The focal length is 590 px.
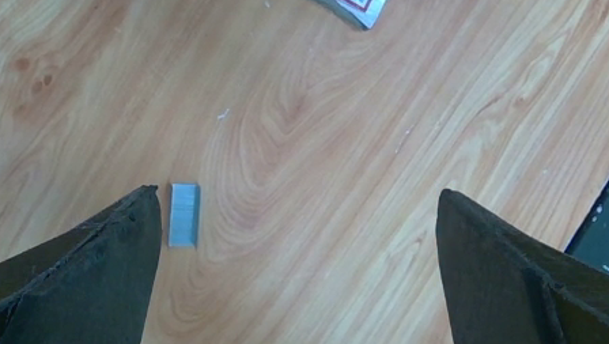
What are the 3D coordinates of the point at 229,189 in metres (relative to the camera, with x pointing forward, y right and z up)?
(0.269, -0.034, -0.008)

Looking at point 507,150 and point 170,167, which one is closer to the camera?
point 170,167

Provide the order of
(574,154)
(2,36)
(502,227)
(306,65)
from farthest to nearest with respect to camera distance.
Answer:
(574,154) → (306,65) → (2,36) → (502,227)

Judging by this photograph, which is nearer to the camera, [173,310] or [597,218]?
[173,310]

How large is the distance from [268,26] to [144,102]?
0.209 ft

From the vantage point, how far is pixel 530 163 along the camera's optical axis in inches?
12.15

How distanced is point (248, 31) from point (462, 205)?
6.21 inches

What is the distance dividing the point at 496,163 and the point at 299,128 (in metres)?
0.11

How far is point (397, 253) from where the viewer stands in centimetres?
29.8

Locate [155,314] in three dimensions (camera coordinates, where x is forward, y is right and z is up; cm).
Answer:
(27.2, -6.8, -6.5)

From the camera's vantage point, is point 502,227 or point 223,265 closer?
point 502,227

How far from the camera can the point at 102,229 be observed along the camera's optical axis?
109mm

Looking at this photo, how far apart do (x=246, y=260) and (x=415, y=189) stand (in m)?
0.09

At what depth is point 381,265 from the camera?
29.7 cm

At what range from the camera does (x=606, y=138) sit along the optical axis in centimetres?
31.8

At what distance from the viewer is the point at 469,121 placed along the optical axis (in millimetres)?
295

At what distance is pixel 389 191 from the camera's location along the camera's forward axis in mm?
290

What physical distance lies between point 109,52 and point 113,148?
0.04 m

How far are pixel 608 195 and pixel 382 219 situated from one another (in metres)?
0.13

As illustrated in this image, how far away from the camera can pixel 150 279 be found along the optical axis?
0.458ft

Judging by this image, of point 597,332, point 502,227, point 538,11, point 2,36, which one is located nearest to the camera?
point 597,332

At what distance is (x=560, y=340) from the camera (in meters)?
0.08

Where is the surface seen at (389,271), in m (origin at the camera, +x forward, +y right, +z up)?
(0.299, 0.042, -0.049)
